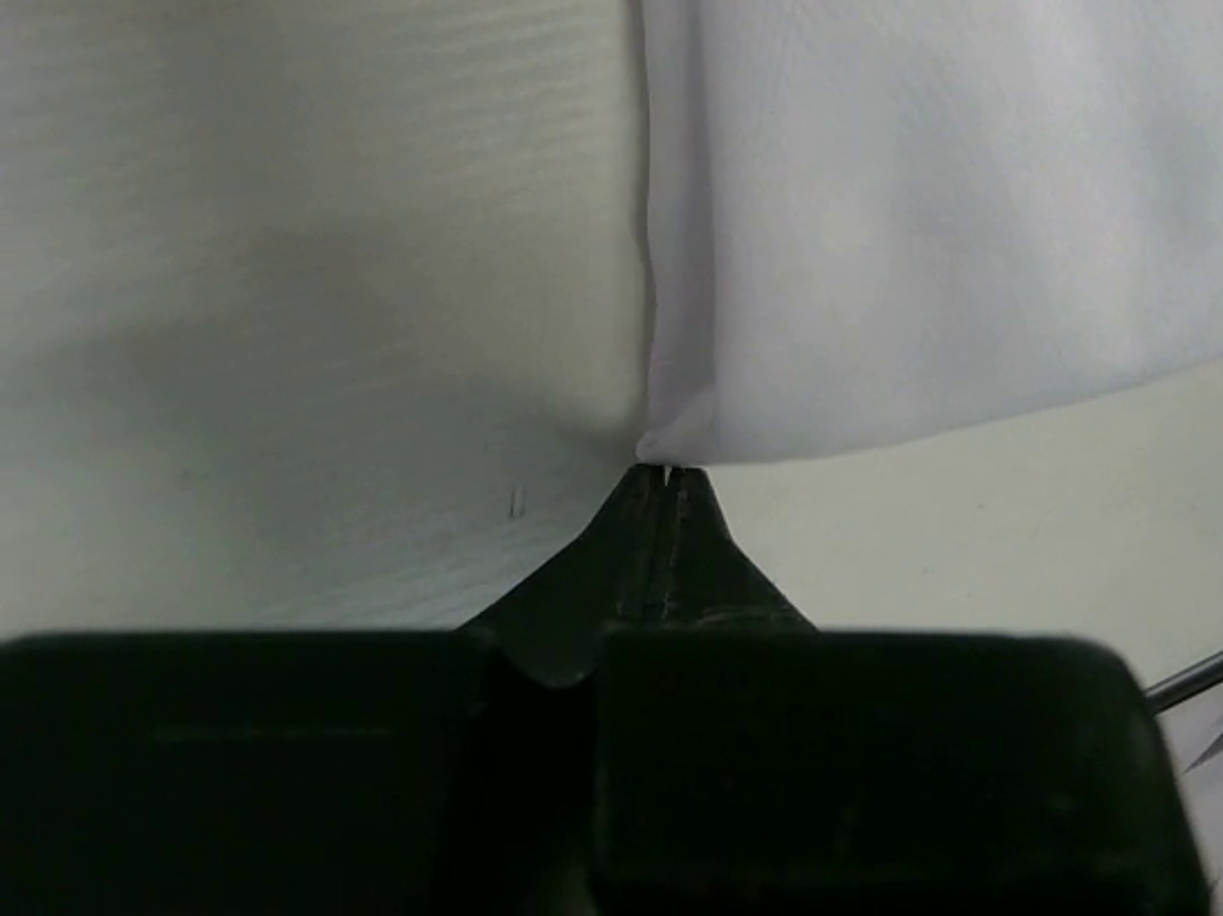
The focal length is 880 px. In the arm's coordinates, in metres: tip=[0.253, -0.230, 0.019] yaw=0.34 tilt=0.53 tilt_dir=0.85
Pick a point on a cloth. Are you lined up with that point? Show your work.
Cloth: at (986, 155)
Spot straight below the gripper: (655, 466)
Error right in the image ≈ 0.053 m
Error up in the image ≈ 0.051 m
Image right, in the arm's axes = (cos(yaw), sin(yaw)) = (cos(0.34), sin(0.34)) = (0.943, 0.333)
Image up, in the arm's axes = (-sin(yaw), cos(yaw)) = (-0.333, 0.943)
Move = error right × image right + error up × image up = 0.053 × (0.943, 0.333) + 0.051 × (-0.333, 0.943) = (0.033, 0.066) m
Target = tip + move = (0.253, -0.230) + (0.033, 0.066) = (0.286, -0.164) m
Distance to move = √(0.033² + 0.066²) = 0.074 m
Lined up (within 0.02 m)? 0.074 ≥ 0.02, so no
